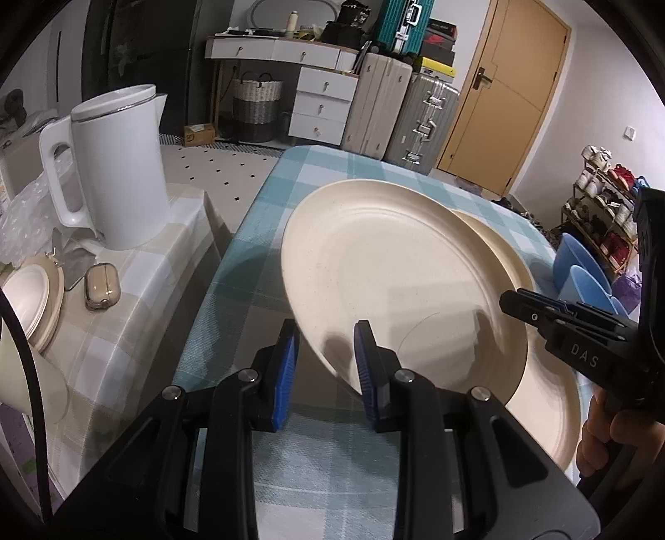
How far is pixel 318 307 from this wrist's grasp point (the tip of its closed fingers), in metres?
0.03

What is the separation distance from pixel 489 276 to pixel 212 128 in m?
2.06

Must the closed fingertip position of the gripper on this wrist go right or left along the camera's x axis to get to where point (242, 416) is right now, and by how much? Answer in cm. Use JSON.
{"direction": "left", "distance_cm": 2.2}

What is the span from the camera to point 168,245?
38.5cm

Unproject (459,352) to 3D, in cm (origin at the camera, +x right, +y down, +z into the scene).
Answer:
(10.4, 7.2, 16.8)

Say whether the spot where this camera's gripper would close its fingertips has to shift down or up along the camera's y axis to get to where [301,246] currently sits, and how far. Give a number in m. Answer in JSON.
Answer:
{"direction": "up", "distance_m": 0.043}

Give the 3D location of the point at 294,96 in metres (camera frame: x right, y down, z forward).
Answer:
(-0.243, -1.328, 1.767)

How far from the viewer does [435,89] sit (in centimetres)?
141.3

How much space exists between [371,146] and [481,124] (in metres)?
1.41

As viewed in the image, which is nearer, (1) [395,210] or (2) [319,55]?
(1) [395,210]

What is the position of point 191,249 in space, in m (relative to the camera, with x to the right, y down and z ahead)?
(-0.266, -0.018, 0.462)

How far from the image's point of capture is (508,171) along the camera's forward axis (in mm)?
2312

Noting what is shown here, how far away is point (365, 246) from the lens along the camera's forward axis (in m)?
0.21

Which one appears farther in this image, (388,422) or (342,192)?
(342,192)

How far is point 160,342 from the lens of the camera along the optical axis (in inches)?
14.09

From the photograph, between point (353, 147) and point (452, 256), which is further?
point (353, 147)

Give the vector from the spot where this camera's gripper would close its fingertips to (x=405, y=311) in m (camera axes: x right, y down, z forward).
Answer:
(0.060, 0.004, 0.049)

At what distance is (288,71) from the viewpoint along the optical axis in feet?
5.63

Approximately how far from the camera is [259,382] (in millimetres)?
73

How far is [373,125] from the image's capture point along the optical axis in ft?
5.55

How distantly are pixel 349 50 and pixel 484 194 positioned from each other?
208.5 centimetres

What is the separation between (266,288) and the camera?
25.2 cm

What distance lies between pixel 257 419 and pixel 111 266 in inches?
14.97

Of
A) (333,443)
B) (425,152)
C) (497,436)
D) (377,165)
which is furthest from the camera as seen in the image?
(425,152)

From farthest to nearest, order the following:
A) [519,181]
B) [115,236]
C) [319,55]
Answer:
[519,181] > [319,55] > [115,236]

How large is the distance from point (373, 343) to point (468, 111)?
2820mm

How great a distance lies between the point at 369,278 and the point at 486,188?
313.6 centimetres
